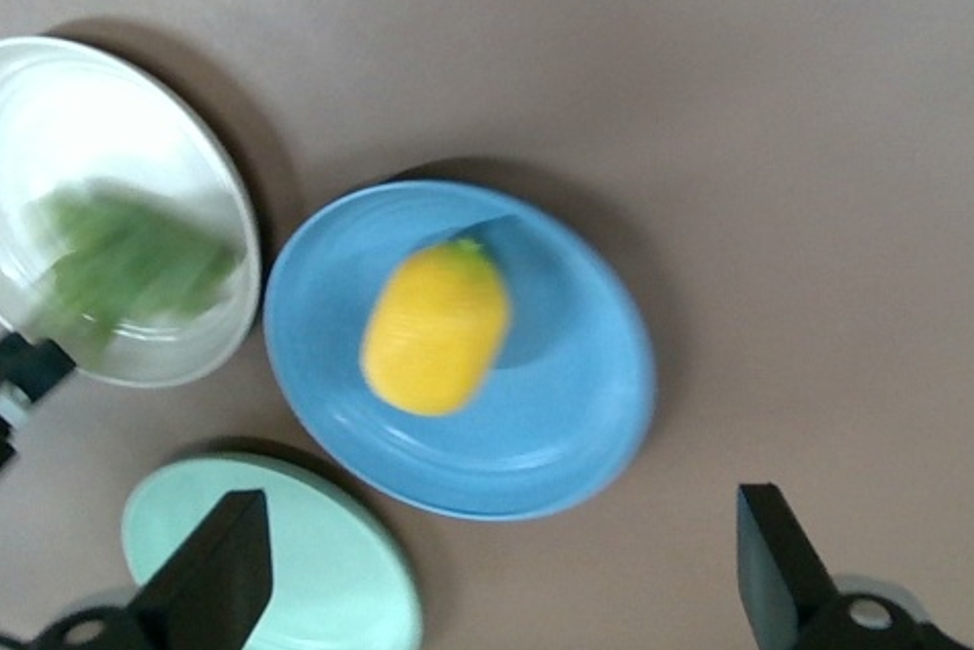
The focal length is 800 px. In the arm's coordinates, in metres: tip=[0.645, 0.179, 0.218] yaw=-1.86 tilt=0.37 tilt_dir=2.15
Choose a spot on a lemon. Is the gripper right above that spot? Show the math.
Lemon: at (435, 331)
Spot straight below the gripper: (647, 156)
Offset right in the image: about -0.078 m
Offset up in the image: about -0.059 m
Image right, in the arm's axes = (cos(yaw), sin(yaw)) = (cos(-1.86), sin(-1.86)) = (-0.285, -0.958)
Image up, in the arm's axes = (-sin(yaw), cos(yaw)) = (0.958, -0.285)
Move = offset right * image right + offset up * image up = -0.078 * (-0.285, -0.958) + (-0.059) * (0.958, -0.285) = (-0.034, 0.092) m
New position = tip + move = (0.645, 0.179) + (-0.034, 0.092) = (0.611, 0.271) m
Distance to move = sqrt((-0.034)^2 + 0.092^2) = 0.098 m
Lined up (within 0.02 m)? 0.098 >= 0.02, so no
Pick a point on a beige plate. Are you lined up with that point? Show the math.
Beige plate: at (21, 124)
Spot straight below the gripper: (647, 156)
Offset right in the image: about -0.335 m
Offset up in the image: about 0.000 m
Image right, in the arm's axes = (cos(yaw), sin(yaw)) = (cos(-1.86), sin(-1.86)) = (-0.285, -0.958)
Image up, in the arm's axes = (-sin(yaw), cos(yaw)) = (0.958, -0.285)
Move = offset right * image right + offset up * image up = -0.335 * (-0.285, -0.958) + 0.000 * (0.958, -0.285) = (0.095, 0.321) m
New position = tip + move = (0.645, 0.179) + (0.095, 0.321) = (0.740, 0.500) m
Distance to move = sqrt(0.095^2 + 0.321^2) = 0.335 m
Lined up (within 0.02 m)? 0.335 >= 0.02, so no
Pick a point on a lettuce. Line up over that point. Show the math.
Lettuce: at (134, 263)
Spot straight below the gripper: (647, 156)
Offset right in the image: about -0.273 m
Offset up in the image: about -0.073 m
Image right, in the arm's axes = (cos(yaw), sin(yaw)) = (cos(-1.86), sin(-1.86)) = (-0.285, -0.958)
Image up, in the arm's axes = (-sin(yaw), cos(yaw)) = (0.958, -0.285)
Move = offset right * image right + offset up * image up = -0.273 * (-0.285, -0.958) + (-0.073) * (0.958, -0.285) = (0.008, 0.282) m
New position = tip + move = (0.645, 0.179) + (0.008, 0.282) = (0.653, 0.461) m
Distance to move = sqrt(0.008^2 + 0.282^2) = 0.282 m
Lined up before the move (within 0.02 m)? 0.282 >= 0.02, so no
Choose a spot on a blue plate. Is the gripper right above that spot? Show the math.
Blue plate: at (554, 392)
Spot straight below the gripper: (647, 156)
Offset right in the image: about -0.042 m
Offset up in the image: about -0.128 m
Image right, in the arm's axes = (cos(yaw), sin(yaw)) = (cos(-1.86), sin(-1.86)) = (-0.285, -0.958)
Image up, in the arm's axes = (-sin(yaw), cos(yaw)) = (0.958, -0.285)
Move = offset right * image right + offset up * image up = -0.042 * (-0.285, -0.958) + (-0.128) * (0.958, -0.285) = (-0.111, 0.077) m
New position = tip + move = (0.645, 0.179) + (-0.111, 0.077) = (0.534, 0.256) m
Distance to move = sqrt((-0.111)^2 + 0.077^2) = 0.135 m
Lined up (within 0.02 m)? 0.135 >= 0.02, so no
